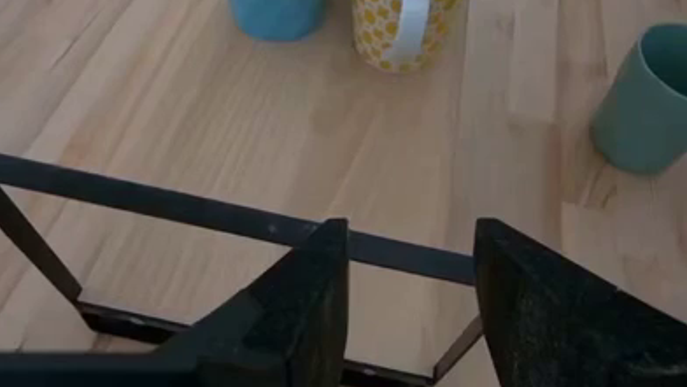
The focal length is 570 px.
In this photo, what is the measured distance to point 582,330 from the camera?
6.6 cm

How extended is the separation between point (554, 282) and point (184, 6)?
497 millimetres

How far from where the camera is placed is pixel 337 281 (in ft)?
0.279

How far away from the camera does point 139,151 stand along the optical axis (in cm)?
42.1

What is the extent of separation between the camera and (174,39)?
0.484 meters

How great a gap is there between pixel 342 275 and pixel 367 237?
107mm

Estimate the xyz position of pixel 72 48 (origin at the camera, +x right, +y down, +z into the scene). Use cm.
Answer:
(-22.2, -12.0, 46.6)

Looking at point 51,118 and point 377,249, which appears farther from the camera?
point 51,118

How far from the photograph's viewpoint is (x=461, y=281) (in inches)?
7.64

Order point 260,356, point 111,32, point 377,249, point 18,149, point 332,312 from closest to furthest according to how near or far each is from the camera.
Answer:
point 260,356, point 332,312, point 377,249, point 18,149, point 111,32

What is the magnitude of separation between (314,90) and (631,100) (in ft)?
0.779

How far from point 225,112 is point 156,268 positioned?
11.9 cm

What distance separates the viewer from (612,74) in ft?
1.701

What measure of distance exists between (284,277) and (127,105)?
1.324 ft

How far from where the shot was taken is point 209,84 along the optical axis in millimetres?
405

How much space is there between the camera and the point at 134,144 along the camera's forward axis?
1.391 ft

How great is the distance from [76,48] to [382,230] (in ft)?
0.997

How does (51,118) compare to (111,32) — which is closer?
(51,118)

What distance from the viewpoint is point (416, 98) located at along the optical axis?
0.417m

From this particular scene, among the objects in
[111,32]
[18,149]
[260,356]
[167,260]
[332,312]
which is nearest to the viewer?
[260,356]

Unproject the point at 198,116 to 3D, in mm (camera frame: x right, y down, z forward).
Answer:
(-98, -53, 390)

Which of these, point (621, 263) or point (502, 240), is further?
point (621, 263)

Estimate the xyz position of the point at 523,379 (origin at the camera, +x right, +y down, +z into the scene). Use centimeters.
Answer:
(2.6, 2.7, 8.4)
